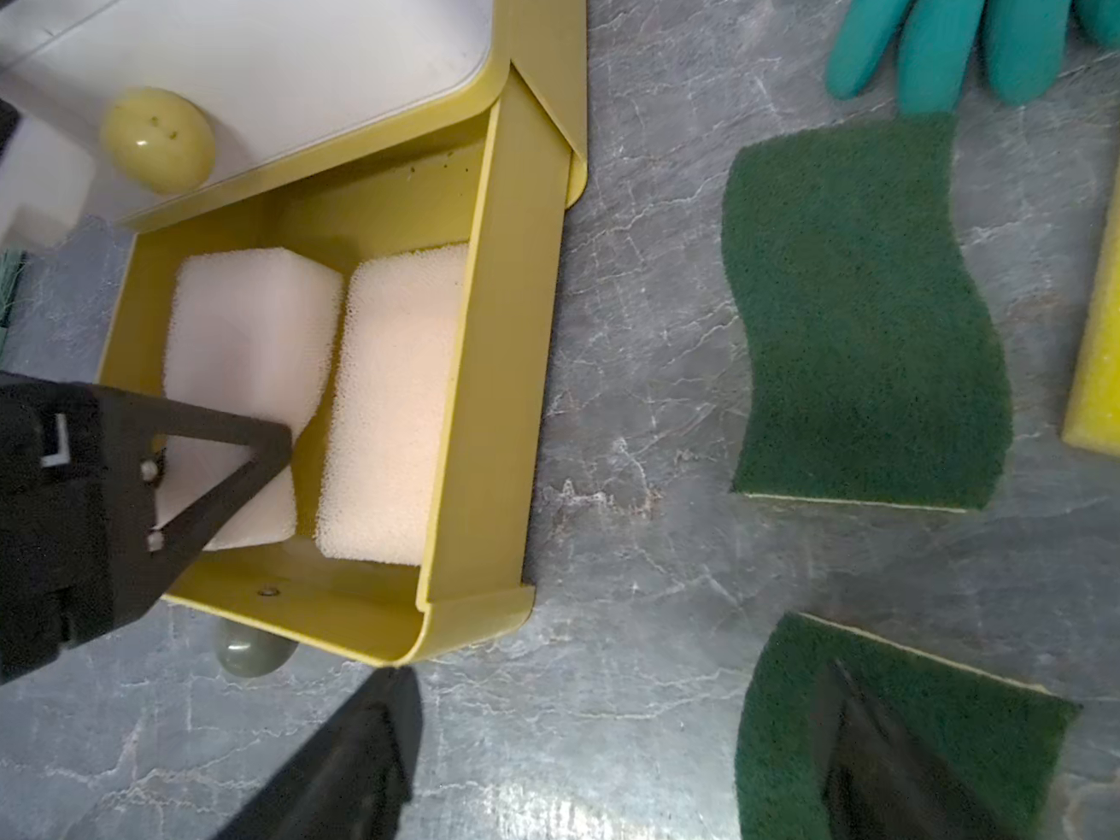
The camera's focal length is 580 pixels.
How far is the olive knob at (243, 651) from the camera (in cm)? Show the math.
Physical size ~ 2.5 cm
Edge pixels: (216, 643), (284, 664)
Apparent size = sqrt((284 - 216)**2 + (664 - 643)**2) = 71 px
Depth = focal length * physical size / apparent size = 580 * 2.5 / 71 = 20.4 cm
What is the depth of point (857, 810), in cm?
8.5
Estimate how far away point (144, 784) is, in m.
0.26
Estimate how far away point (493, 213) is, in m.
0.19
